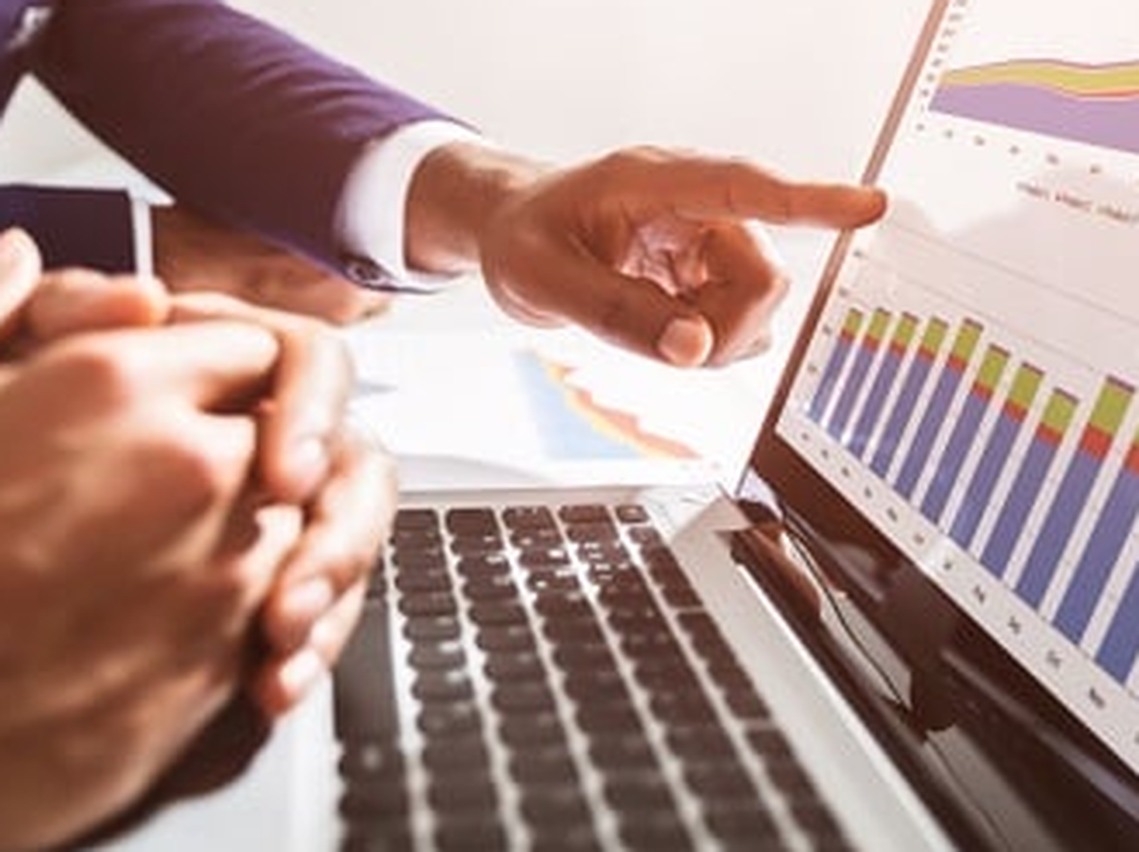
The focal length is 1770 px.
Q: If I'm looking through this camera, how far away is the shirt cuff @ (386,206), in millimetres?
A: 971 millimetres.
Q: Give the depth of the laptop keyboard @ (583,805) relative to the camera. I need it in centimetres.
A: 43 centimetres.
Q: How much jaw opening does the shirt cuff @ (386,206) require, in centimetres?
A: 9 centimetres.
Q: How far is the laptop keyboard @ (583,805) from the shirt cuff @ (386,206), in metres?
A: 0.59 metres.
